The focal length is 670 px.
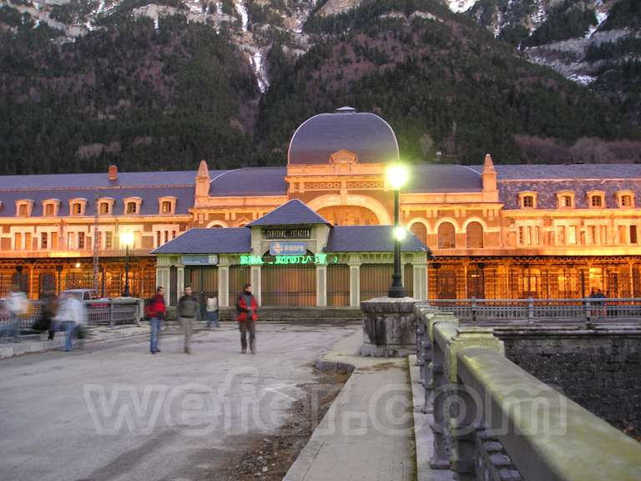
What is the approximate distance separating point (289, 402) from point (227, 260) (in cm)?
3020

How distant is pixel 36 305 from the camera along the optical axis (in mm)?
23812

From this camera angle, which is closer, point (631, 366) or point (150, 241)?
point (631, 366)

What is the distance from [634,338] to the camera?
23828mm

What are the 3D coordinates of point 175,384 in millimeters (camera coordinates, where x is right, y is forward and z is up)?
(-2630, 12086, -2615)

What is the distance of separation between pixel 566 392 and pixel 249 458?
19.1 m

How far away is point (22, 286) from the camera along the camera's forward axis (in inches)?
2194

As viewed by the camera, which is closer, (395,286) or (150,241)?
(395,286)

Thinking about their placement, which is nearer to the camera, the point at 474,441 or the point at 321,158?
the point at 474,441

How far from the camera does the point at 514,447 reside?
2312mm

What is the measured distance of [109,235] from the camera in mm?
60750

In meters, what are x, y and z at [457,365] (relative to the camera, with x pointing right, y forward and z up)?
(0.91, 4.39, -0.82)

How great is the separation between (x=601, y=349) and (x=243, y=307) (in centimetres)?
1388

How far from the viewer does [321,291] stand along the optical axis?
131 feet

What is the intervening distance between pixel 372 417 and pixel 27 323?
17279 mm

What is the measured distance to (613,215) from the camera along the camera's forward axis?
5538 centimetres

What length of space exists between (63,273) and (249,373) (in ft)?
154

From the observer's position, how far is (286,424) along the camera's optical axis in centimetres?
916

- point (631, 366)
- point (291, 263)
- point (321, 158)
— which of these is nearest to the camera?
point (631, 366)

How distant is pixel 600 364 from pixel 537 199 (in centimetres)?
3452

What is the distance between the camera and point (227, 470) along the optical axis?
6.82 m

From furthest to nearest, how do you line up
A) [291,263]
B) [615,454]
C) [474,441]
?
[291,263]
[474,441]
[615,454]

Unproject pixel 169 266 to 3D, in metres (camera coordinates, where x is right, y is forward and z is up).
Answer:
(-9.31, 40.88, -1.61)
